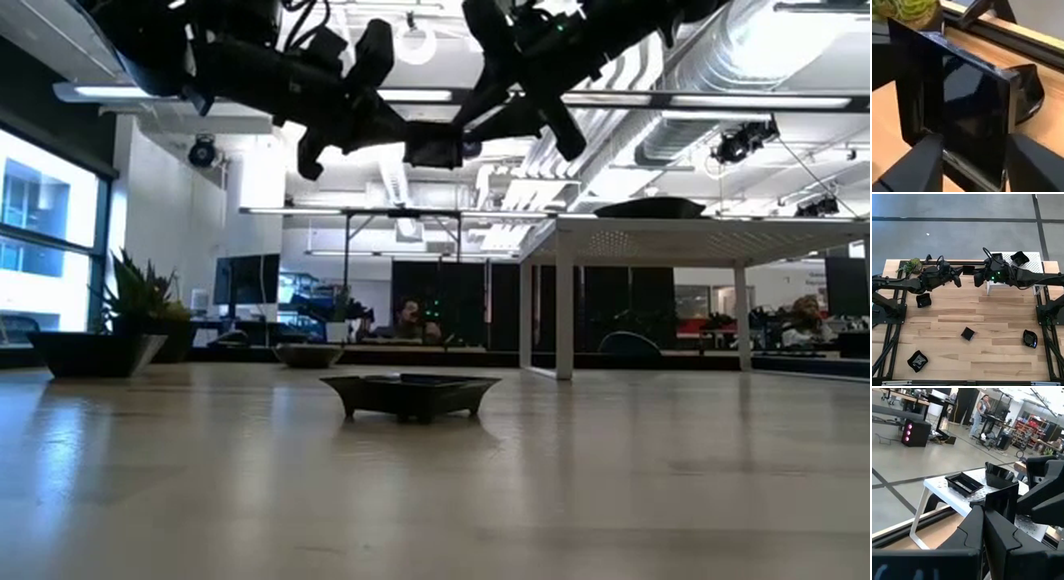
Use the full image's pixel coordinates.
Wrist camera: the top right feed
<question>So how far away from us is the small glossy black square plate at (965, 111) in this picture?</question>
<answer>0.122 meters.</answer>
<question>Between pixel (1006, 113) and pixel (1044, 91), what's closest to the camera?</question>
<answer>Pixel (1006, 113).</answer>
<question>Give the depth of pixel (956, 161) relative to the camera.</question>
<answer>0.133 meters.</answer>
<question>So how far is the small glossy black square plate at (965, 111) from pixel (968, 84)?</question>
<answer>0.010 meters.</answer>
